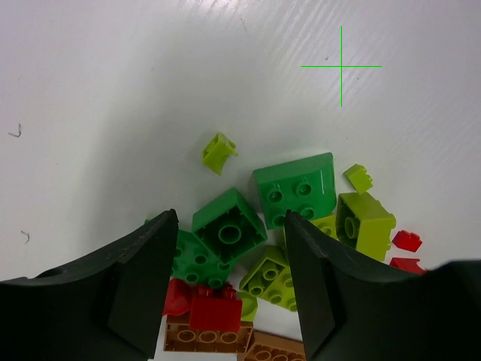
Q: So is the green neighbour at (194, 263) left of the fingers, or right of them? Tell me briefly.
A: Left, judging by the image.
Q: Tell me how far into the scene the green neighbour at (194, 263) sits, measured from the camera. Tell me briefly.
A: Close to 0.188 m.
